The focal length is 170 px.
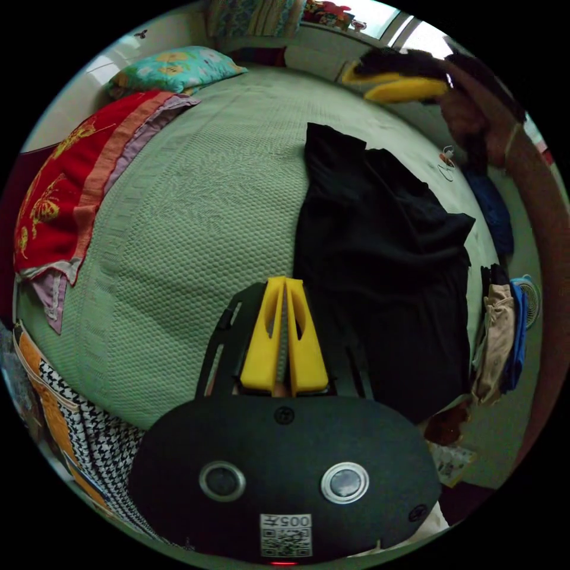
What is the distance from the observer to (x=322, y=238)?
0.289 m

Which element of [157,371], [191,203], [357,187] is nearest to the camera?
[157,371]

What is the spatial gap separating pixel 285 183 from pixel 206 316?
28.9 cm

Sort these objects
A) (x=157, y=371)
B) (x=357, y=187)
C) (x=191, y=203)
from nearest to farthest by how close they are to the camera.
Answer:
1. (x=157, y=371)
2. (x=191, y=203)
3. (x=357, y=187)

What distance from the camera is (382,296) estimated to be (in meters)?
0.295

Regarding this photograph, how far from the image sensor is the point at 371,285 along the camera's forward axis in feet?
0.972

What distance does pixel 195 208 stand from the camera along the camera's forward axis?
0.845 ft

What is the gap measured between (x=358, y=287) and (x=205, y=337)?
0.910ft

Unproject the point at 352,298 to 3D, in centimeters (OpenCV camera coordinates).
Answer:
(11.7, 1.6, 28.5)

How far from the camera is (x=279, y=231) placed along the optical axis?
27.7 centimetres

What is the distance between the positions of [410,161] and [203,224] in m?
0.866

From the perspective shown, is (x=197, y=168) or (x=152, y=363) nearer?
(x=152, y=363)

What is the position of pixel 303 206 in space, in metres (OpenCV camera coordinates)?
(0.030, -0.155, 0.289)

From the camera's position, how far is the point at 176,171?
0.265 m

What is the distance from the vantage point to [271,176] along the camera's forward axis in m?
0.297

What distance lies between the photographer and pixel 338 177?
32.1 cm

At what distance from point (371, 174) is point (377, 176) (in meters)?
0.017

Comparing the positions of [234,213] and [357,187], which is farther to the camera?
[357,187]

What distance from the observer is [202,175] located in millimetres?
275

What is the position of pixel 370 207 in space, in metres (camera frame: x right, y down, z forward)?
(0.186, -0.185, 0.322)

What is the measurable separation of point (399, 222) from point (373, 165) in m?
0.195

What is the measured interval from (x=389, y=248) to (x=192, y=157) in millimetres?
491

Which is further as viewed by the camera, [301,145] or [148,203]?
[301,145]
